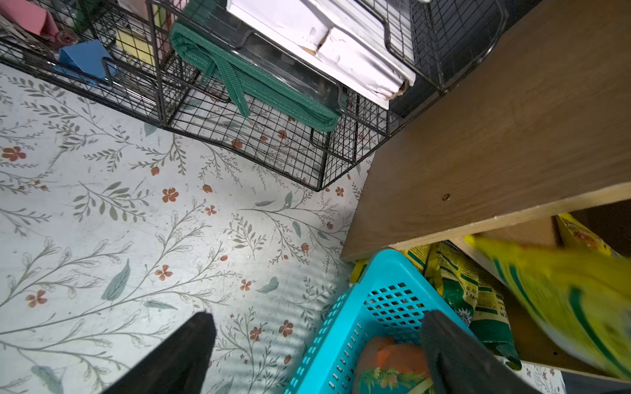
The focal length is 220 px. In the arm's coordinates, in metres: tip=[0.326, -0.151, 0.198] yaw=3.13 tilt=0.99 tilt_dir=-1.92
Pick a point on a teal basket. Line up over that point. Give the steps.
Teal basket: pixel (382, 307)
Spot straight below the gripper: (239, 313)
Offset right in the image ≈ 0.170 m
Offset up in the image ≈ 0.007 m
Image right, in the arm's axes = (cos(yaw), sin(yaw)) = (cos(3.13), sin(3.13)) = (-1.000, 0.012)
Image up, in the arm's axes = (-sin(yaw), cos(yaw)) = (-0.012, -1.000)
Move = offset right · image right + offset up · image up = 0.170 · (-1.000, 0.012) + 0.007 · (-0.012, -1.000) = (-0.170, -0.005) m
New position = tip + move = (0.326, -0.151) + (-0.170, -0.005) = (0.156, -0.156) m
Length of the move = √((-0.170)² + (-0.005)²) = 0.170 m
Already lined up (within 0.02 m)? 0.170 ≥ 0.02, so no
